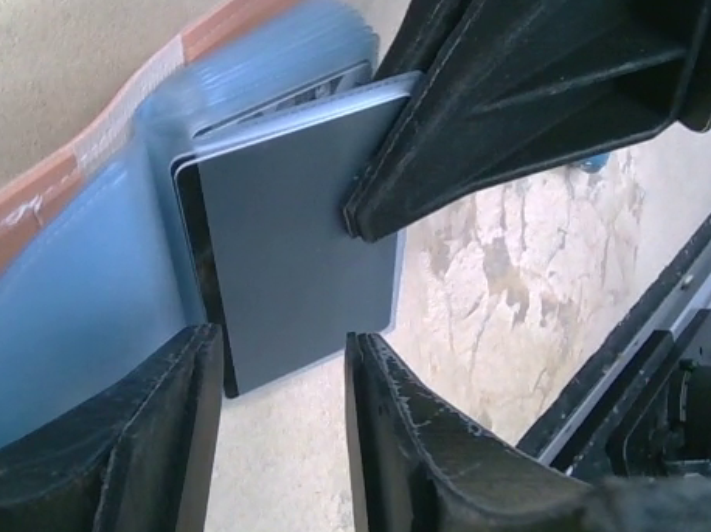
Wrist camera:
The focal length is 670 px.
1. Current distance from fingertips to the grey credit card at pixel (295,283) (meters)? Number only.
0.021
